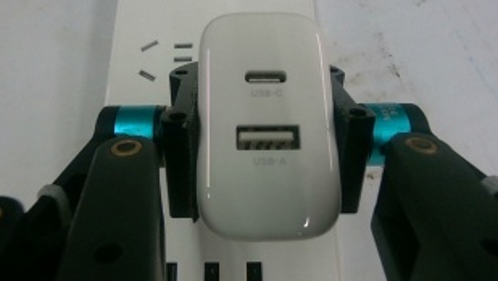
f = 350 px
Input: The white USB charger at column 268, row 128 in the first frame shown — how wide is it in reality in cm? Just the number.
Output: 3.3
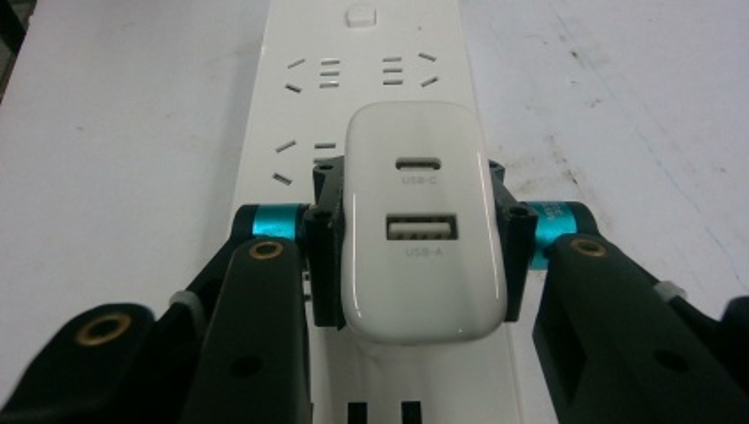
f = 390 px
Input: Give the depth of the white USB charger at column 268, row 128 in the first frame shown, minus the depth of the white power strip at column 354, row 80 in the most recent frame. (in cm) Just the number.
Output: -6.3
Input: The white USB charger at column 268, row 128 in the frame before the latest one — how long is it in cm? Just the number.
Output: 6.3
